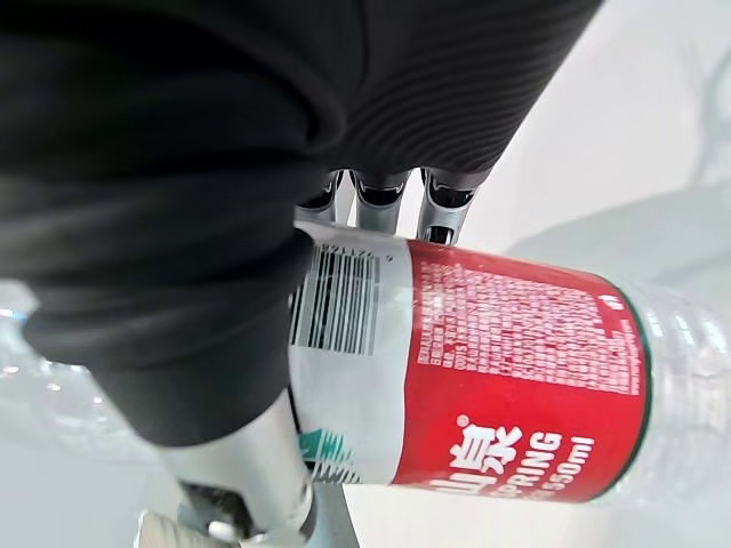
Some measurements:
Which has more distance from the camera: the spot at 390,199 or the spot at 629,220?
spot at 629,220

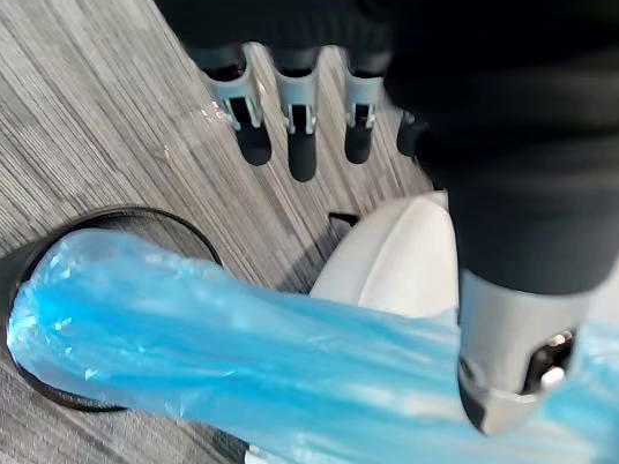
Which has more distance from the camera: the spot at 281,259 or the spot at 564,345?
spot at 281,259

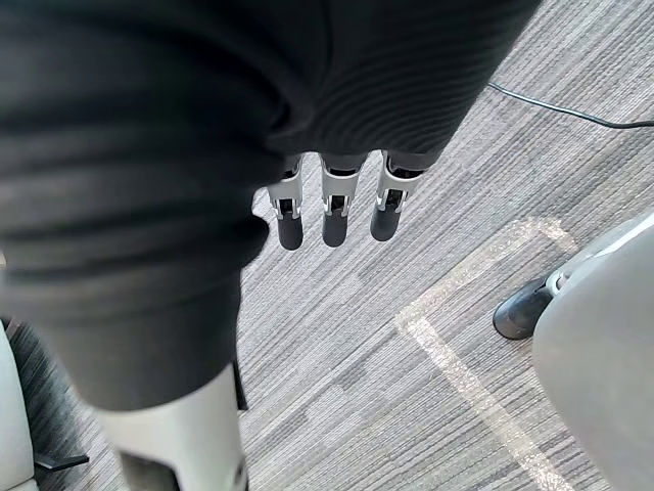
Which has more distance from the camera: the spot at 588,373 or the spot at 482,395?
spot at 482,395

